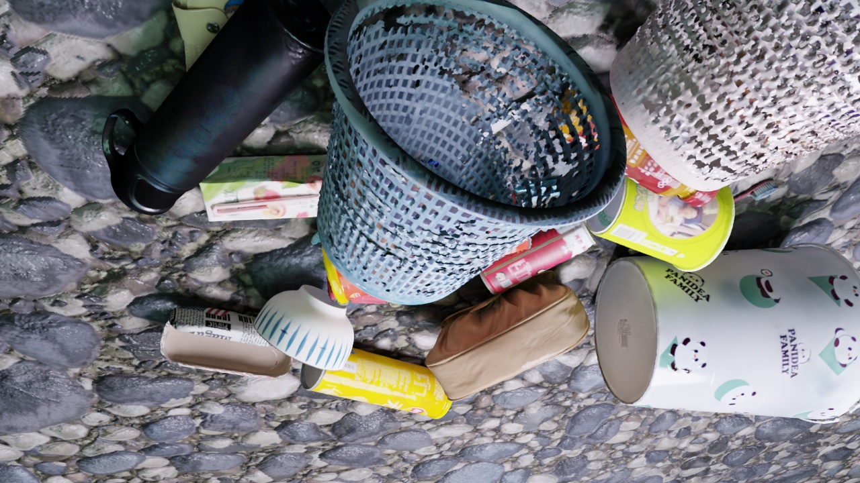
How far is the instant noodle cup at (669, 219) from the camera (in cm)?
67.6
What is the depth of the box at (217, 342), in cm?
73.7
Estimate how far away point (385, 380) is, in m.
0.82
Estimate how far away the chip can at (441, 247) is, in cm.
66.8
